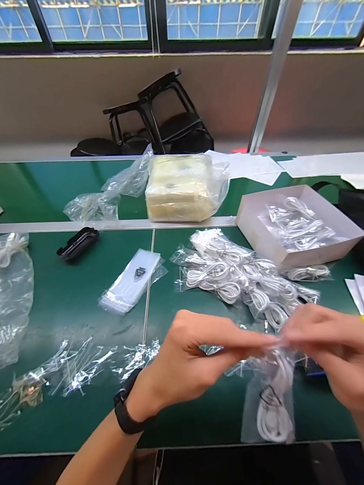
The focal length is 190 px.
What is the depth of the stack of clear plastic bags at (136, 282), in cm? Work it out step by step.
Edges: (158, 253), (111, 312)
True size ≈ 18.0 cm
Size in pixels = √((158 − 111)² + (312 − 253)²) = 75 px
Depth = focal length × true size ÷ size in pixels = 190 × 18.0 ÷ 75 = 45.6 cm
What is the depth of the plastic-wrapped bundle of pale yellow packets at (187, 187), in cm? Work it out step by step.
Edges: (145, 188), (228, 187)
True size ≈ 26.2 cm
Size in pixels = √((228 − 145)² + (188 − 187)²) = 83 px
Depth = focal length × true size ÷ size in pixels = 190 × 26.2 ÷ 83 = 60.0 cm
